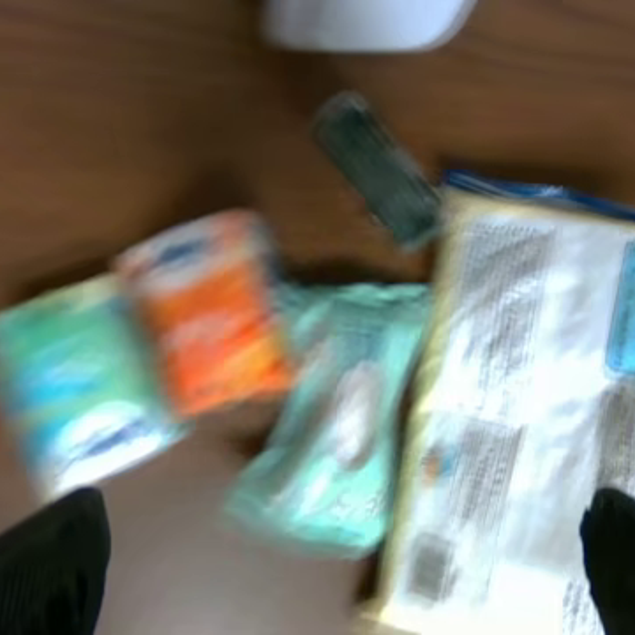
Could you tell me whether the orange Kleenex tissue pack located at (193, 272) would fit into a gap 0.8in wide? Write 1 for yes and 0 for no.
0
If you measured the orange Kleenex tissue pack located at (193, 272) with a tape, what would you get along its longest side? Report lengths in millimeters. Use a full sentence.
The length of the orange Kleenex tissue pack located at (193, 272) is about 74mm.
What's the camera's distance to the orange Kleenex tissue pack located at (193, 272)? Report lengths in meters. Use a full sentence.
The orange Kleenex tissue pack located at (193, 272) sits 0.227m from the camera.
